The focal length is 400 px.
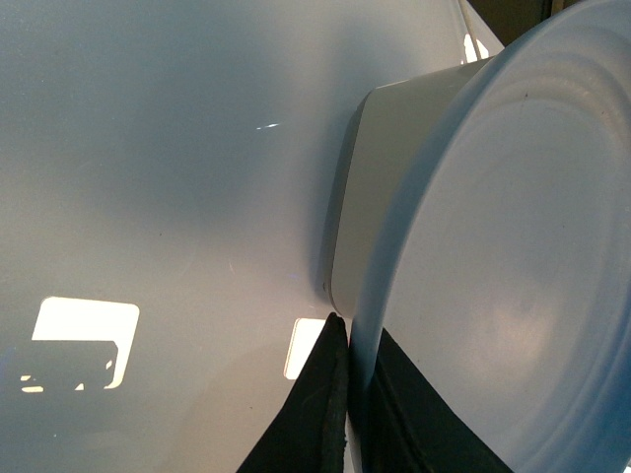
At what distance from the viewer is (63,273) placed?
258 mm

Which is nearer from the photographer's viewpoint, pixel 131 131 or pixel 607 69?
pixel 607 69

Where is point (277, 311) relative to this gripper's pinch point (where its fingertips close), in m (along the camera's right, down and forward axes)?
(-0.044, 0.044, 0.267)

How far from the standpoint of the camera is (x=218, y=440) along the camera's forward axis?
33.7 cm

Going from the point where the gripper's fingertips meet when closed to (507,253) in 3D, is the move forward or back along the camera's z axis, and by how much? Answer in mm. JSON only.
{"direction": "forward", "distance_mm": 40}

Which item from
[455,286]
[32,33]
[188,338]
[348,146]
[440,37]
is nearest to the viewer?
[455,286]

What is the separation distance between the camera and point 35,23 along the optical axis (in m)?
0.24

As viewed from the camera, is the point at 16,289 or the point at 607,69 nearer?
the point at 607,69

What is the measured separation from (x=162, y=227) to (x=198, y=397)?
0.471ft

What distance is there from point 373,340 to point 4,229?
256 mm

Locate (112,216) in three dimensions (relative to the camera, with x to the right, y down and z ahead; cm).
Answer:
(-14.3, -1.8, 27.7)

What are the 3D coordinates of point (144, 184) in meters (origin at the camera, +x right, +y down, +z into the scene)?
(-0.126, -0.042, 0.290)

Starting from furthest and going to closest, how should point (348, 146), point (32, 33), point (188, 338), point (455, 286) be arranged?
1. point (348, 146)
2. point (188, 338)
3. point (32, 33)
4. point (455, 286)

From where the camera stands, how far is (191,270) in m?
0.32

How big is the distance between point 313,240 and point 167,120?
17.1 centimetres

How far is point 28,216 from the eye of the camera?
0.24 meters

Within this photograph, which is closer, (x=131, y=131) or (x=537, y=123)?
(x=537, y=123)

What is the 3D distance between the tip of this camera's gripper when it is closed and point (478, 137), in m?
0.07

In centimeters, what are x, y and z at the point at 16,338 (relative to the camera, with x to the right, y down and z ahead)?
(-18.7, 6.1, 24.3)

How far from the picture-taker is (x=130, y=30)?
27.8 centimetres

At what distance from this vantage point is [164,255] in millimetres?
301

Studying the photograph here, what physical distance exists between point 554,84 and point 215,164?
25.3 cm

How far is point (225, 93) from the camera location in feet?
1.08

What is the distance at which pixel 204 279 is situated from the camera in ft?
1.06

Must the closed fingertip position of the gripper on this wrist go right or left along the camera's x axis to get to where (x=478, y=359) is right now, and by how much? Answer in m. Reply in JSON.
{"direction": "right", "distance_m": 0.052}

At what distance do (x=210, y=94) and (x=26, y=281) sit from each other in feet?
0.62

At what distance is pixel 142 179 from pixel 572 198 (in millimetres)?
267
